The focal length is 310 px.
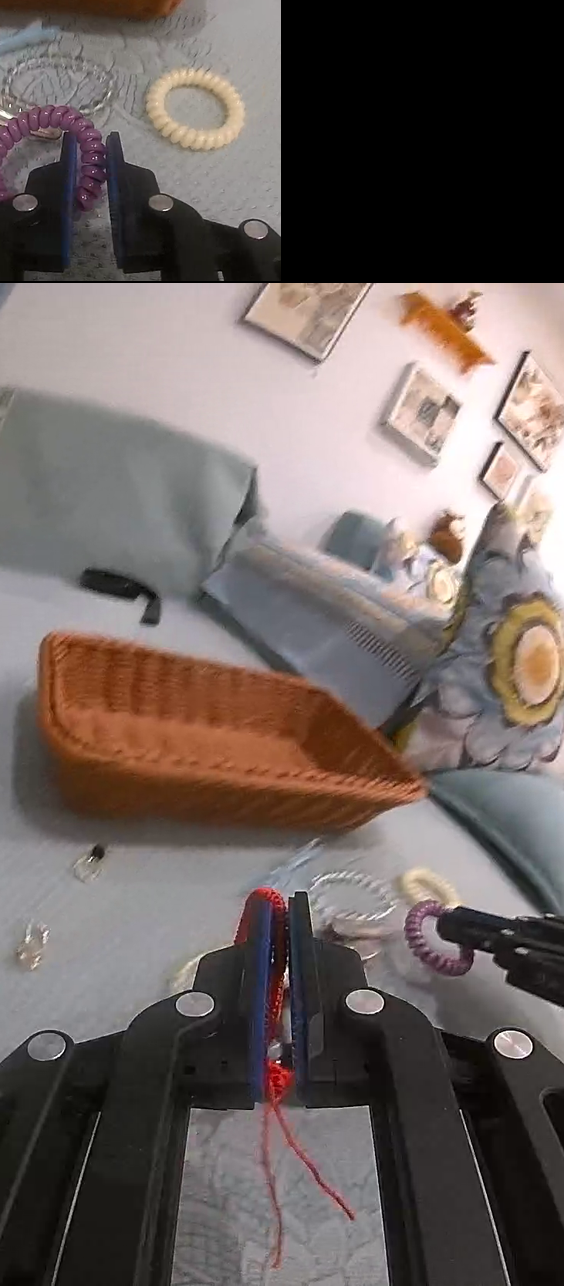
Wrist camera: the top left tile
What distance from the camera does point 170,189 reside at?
14.7 centimetres

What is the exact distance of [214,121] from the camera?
0.17m

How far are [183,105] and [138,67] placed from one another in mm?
39

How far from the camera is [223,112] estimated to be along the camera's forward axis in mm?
174

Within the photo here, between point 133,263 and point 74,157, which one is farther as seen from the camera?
point 74,157

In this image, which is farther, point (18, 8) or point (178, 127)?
point (18, 8)

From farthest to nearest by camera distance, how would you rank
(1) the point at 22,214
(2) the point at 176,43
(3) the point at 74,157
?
(2) the point at 176,43 → (3) the point at 74,157 → (1) the point at 22,214

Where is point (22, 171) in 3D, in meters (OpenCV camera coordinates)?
(-0.057, 0.017, 0.146)

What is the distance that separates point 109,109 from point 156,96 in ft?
0.09

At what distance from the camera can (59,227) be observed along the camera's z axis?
76 millimetres

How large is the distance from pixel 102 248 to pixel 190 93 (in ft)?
0.33

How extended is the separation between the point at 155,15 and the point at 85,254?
16.5cm

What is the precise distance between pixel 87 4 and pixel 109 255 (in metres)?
0.16

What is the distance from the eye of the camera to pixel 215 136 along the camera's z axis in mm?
158

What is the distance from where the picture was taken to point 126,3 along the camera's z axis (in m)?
0.20

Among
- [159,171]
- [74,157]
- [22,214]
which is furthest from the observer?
[159,171]

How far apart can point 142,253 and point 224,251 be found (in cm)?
2.1

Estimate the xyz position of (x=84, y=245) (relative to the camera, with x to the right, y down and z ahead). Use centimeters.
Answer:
(-2.3, 4.8, 13.0)

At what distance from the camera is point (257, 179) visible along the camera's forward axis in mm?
153

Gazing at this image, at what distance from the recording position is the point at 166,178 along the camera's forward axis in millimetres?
150

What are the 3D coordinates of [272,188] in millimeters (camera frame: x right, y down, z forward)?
(69, 28, 151)

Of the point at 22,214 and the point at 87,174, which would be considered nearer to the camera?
the point at 22,214

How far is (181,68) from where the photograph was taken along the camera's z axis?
7.46 inches
